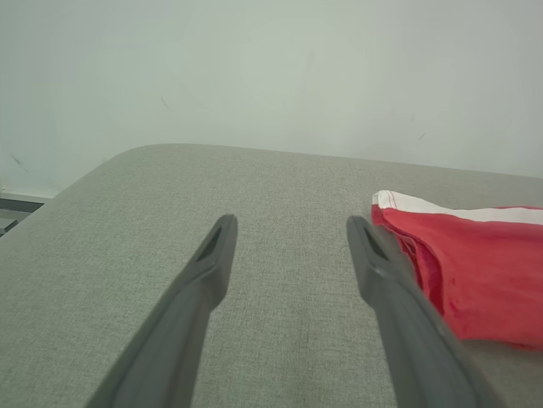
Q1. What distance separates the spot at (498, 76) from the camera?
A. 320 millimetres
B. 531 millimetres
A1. B.

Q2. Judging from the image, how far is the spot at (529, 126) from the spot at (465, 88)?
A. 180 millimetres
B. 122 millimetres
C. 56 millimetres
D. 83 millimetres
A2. A.

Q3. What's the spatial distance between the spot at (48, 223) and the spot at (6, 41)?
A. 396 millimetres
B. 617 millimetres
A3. B.

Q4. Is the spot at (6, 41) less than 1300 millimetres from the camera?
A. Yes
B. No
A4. A.

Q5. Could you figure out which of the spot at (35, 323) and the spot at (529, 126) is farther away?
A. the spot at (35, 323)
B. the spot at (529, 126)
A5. B.

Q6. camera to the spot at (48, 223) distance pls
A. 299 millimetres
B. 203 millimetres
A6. A.

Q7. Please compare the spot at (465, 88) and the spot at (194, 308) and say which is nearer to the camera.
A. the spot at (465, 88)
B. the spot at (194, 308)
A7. B.

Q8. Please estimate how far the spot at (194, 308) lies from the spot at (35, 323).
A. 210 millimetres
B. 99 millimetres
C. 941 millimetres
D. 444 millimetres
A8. A.

